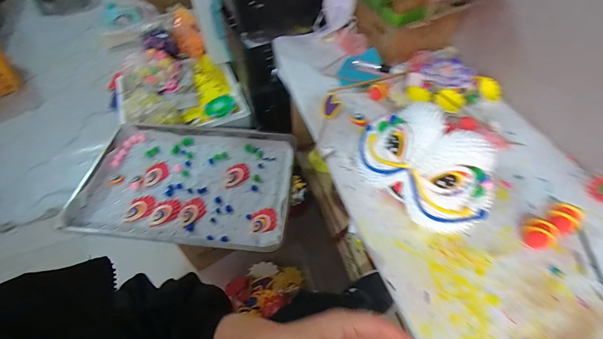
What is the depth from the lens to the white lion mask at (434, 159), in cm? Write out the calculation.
Edges: (365, 126), (491, 208)
Real size parallel to the image plane ≈ 24.4 cm
Size in pixels = √((491 − 365)² + (208 − 126)²) = 150 px
Focal length ≈ 310 px
Depth = focal length × real size / size in pixels = 310 × 24.4 / 150 = 50.4 cm
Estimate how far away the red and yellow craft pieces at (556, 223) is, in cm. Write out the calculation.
Edges: (523, 243), (581, 209)
Real size parallel to the image plane ≈ 10.8 cm
Size in pixels = √((581 − 523)² + (243 − 209)²) = 67 px
Depth = focal length × real size / size in pixels = 310 × 10.8 / 67 = 50.0 cm
